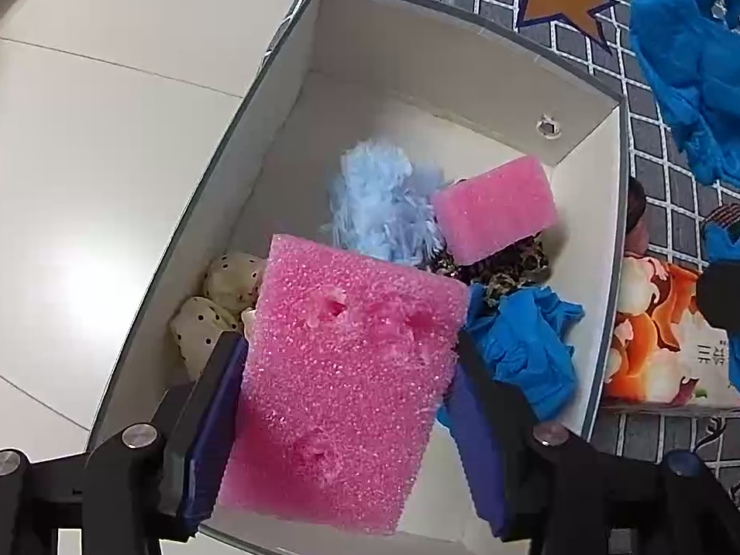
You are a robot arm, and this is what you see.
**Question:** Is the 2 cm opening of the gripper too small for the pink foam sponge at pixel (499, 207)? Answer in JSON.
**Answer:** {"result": true}

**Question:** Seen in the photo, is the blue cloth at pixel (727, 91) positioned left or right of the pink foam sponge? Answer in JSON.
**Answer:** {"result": "right"}

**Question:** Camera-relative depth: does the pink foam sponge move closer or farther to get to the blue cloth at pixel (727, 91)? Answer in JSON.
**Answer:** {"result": "closer"}

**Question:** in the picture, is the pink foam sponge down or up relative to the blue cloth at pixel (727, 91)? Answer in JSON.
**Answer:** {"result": "down"}

